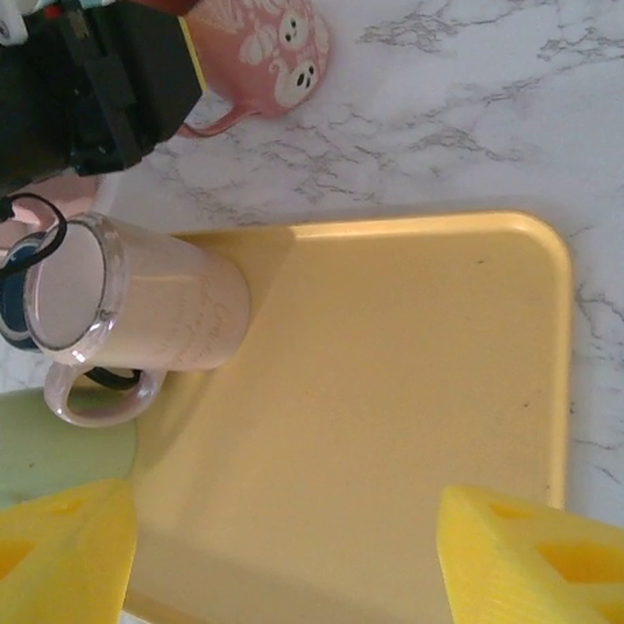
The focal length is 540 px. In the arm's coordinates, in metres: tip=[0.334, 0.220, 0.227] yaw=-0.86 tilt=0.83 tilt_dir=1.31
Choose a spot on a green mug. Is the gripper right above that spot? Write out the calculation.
Green mug: at (26, 447)
Spot straight below the gripper: (508, 455)
Offset right in the image ≈ -0.269 m
Offset up in the image ≈ -0.002 m
Image right, in the arm's axes = (cos(yaw), sin(yaw)) = (cos(-0.86), sin(-0.86)) = (0.652, -0.758)
Image up, in the arm's axes = (-sin(yaw), cos(yaw)) = (0.758, 0.652)
Move = offset right × image right + offset up × image up = -0.269 × (0.652, -0.758) + (-0.002) × (0.758, 0.652) = (-0.177, 0.203) m
Goal = tip + move = (0.334, 0.220) + (-0.177, 0.203) = (0.157, 0.423) m
Length of the move = √((-0.177)² + 0.203²) = 0.269 m
Lined up (within 0.02 m)? 0.269 ≥ 0.02, so no
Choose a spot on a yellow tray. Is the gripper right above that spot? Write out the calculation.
Yellow tray: at (420, 380)
Spot straight below the gripper: (508, 455)
Offset right in the image ≈ -0.043 m
Offset up in the image ≈ 0.038 m
Image right, in the arm's axes = (cos(yaw), sin(yaw)) = (cos(-0.86), sin(-0.86)) = (0.652, -0.758)
Image up, in the arm's axes = (-sin(yaw), cos(yaw)) = (0.758, 0.652)
Move = offset right × image right + offset up × image up = -0.043 × (0.652, -0.758) + 0.038 × (0.758, 0.652) = (0.001, 0.057) m
Goal = tip + move = (0.334, 0.220) + (0.001, 0.057) = (0.335, 0.277) m
Length of the move = √(0.001² + 0.057²) = 0.057 m
Lined up (within 0.02 m)? 0.057 ≥ 0.02, so no
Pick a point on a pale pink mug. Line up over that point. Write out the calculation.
Pale pink mug: at (141, 304)
Spot straight below the gripper: (508, 455)
Offset right in the image ≈ -0.158 m
Offset up in the image ≈ 0.075 m
Image right, in the arm's axes = (cos(yaw), sin(yaw)) = (cos(-0.86), sin(-0.86)) = (0.652, -0.758)
Image up, in the arm's axes = (-sin(yaw), cos(yaw)) = (0.758, 0.652)
Move = offset right × image right + offset up × image up = -0.158 × (0.652, -0.758) + 0.075 × (0.758, 0.652) = (-0.046, 0.169) m
Goal = tip + move = (0.334, 0.220) + (-0.046, 0.169) = (0.288, 0.389) m
Length of the move = √((-0.046)² + 0.169²) = 0.175 m
Lined up before the move (within 0.02 m)? 0.175 ≥ 0.02, so no
